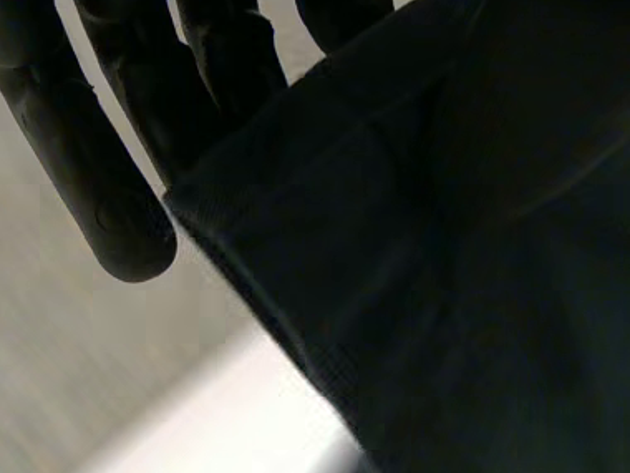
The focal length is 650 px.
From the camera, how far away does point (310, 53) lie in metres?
0.78

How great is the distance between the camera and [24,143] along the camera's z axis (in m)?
0.69

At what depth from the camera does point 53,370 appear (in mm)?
716

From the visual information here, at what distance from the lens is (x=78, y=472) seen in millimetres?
733

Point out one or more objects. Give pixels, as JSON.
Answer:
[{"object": "garment", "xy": [569, 282]}]

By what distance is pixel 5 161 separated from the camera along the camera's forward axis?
68.2 cm

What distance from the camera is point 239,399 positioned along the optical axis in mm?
655

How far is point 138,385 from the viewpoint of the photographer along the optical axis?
749 mm

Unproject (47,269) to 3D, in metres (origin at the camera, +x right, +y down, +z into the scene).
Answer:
(-0.293, 0.037, 0.706)

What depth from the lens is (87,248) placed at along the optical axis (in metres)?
0.72
